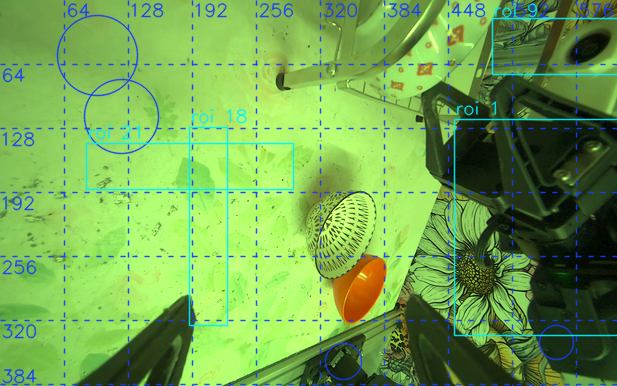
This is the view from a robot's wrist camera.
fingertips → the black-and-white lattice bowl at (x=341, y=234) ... 244 mm.
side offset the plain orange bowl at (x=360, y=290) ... Right 111 mm.
